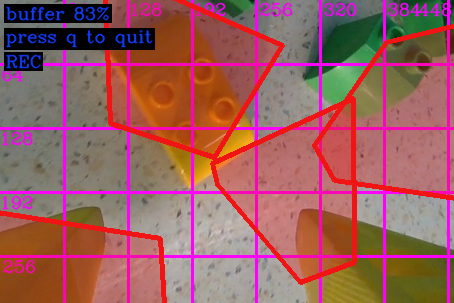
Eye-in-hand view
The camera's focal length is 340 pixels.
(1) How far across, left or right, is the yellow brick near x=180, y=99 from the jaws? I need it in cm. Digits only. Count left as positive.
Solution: +0.7
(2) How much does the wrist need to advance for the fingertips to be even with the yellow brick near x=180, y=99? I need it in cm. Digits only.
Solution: 3.9
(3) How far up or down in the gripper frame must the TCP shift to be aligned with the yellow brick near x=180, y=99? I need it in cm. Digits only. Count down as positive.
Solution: -2.0
